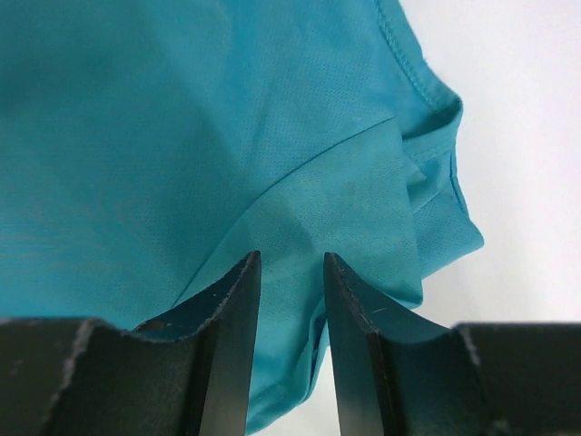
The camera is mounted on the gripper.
estimated depth of the teal shirt at (182, 137) = 0.140 m
distance pixel (486, 179) to the teal shirt at (182, 137) = 0.176 m
depth separation pixel (486, 179) to pixel (543, 267) = 0.048 m
